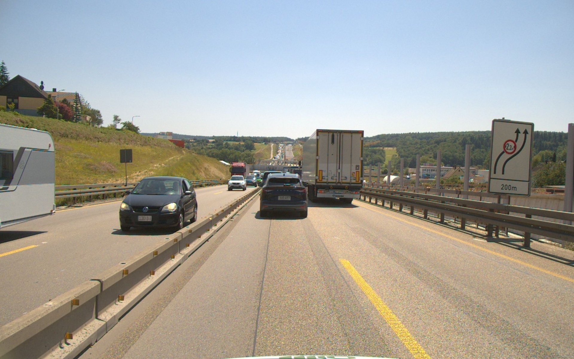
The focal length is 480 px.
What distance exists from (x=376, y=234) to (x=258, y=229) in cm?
337

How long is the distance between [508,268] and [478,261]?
682 millimetres

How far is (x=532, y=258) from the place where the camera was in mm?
9513

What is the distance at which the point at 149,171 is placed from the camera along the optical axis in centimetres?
6992

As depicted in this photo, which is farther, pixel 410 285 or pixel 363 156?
pixel 363 156

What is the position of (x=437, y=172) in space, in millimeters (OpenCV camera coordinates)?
(9951, -245, 32963)

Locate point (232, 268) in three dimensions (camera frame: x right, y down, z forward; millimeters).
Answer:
(-990, 1463, 8040)

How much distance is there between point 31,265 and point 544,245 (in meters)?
11.0

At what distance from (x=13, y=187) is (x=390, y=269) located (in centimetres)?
844

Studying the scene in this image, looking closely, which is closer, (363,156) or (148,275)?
(148,275)

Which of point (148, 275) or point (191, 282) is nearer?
point (148, 275)

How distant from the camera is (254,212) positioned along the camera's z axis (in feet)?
67.4

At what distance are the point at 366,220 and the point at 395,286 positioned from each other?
10.7m

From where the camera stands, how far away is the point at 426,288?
22.3 ft

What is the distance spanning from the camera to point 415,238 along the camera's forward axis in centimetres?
1241

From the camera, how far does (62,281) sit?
688cm

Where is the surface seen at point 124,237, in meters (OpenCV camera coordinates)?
(-4.08, 1.41, 11.77)

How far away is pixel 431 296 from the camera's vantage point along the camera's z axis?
20.6 ft

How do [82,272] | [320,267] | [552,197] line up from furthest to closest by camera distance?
[552,197], [320,267], [82,272]

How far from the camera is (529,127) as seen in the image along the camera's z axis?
13724 mm

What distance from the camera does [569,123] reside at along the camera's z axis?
17.9m

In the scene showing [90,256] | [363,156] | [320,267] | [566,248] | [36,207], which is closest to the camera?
[320,267]

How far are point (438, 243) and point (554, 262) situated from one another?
2.75m
